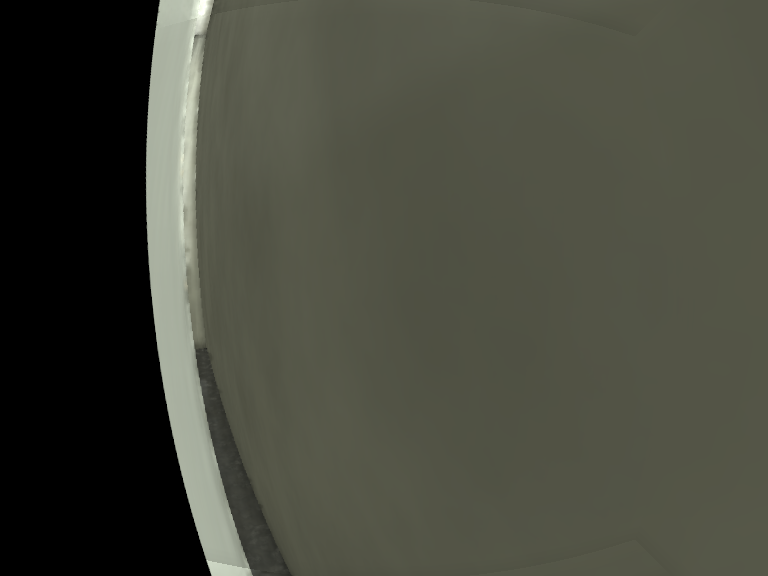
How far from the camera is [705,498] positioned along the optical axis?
2.38 inches

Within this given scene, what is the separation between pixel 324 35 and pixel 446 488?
0.311 meters

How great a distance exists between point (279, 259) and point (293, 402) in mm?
158

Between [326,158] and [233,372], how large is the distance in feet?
2.841

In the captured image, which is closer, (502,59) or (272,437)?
(502,59)

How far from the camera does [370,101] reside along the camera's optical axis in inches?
7.45

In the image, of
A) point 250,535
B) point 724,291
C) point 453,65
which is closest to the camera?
point 724,291

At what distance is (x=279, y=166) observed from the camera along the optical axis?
356 mm

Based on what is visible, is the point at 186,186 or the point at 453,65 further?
the point at 186,186

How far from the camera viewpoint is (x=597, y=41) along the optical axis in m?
0.078

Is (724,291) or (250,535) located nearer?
(724,291)

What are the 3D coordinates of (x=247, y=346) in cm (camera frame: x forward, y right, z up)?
(64.6, -25.1, -10.7)

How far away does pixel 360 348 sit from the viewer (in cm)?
22.8

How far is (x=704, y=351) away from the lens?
0.215ft

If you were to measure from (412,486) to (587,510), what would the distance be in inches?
4.50

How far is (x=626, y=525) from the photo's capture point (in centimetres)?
8.1

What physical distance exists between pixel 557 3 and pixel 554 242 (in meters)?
0.079

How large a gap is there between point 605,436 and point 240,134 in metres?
0.651

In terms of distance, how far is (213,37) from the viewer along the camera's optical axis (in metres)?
1.411

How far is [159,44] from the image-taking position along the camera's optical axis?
0.048 feet

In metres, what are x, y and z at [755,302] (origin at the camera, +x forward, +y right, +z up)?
(0.053, 0.083, -0.003)

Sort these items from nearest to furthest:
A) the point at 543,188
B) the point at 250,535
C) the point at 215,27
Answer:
the point at 543,188
the point at 250,535
the point at 215,27

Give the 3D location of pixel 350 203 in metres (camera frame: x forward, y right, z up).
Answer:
(0.221, -0.020, 0.051)
